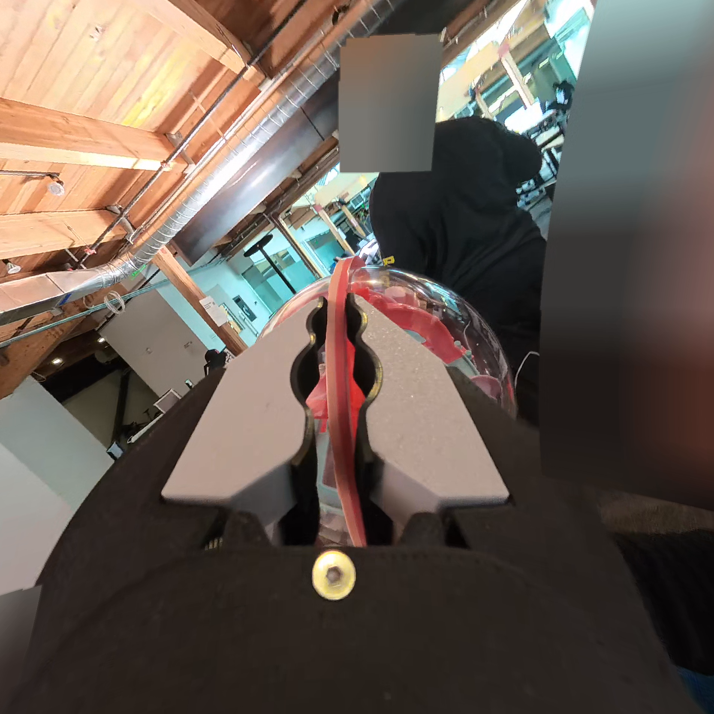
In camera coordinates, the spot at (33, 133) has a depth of 2.14 m.
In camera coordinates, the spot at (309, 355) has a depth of 0.10 m.
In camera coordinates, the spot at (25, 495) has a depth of 3.68 m.
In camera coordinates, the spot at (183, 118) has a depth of 3.51 m.
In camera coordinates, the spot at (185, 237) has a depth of 4.52 m.
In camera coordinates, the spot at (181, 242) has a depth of 4.57 m.
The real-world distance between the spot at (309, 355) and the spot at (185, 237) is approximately 5.27 m.
